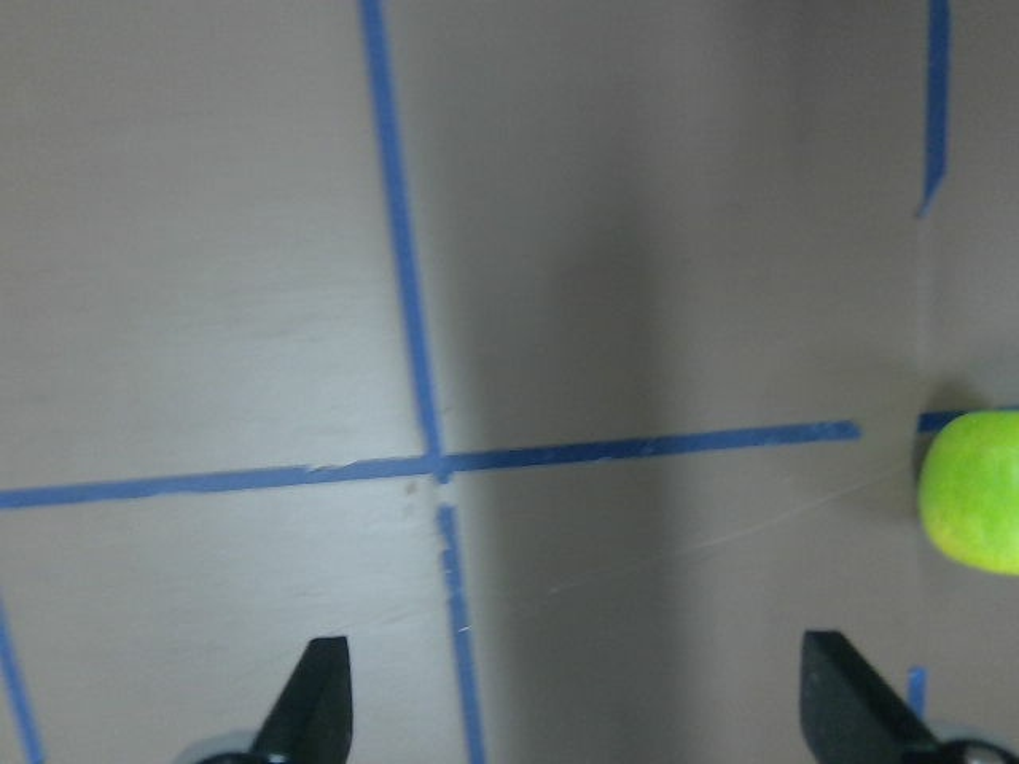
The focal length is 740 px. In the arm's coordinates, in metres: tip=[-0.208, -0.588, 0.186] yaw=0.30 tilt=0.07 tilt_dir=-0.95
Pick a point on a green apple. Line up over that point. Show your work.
Green apple: pixel (972, 468)
Where the gripper would land: (533, 430)
Offset right in the image ≈ 0.186 m
Offset up in the image ≈ -0.009 m
Image right, in the arm's axes = (cos(yaw), sin(yaw)) = (cos(0.30), sin(0.30)) = (0.955, 0.296)
Image up, in the arm's axes = (-sin(yaw), cos(yaw)) = (-0.296, 0.955)
Move = offset right × image right + offset up × image up = 0.186 × (0.955, 0.296) + (-0.009) × (-0.296, 0.955) = (0.180, 0.046) m
Target = tip + move = (-0.208, -0.588) + (0.180, 0.046) = (-0.028, -0.542) m
Length of the move = √(0.180² + 0.046²) = 0.186 m
Lined up before the move (within 0.02 m)? 0.186 ≥ 0.02, so no
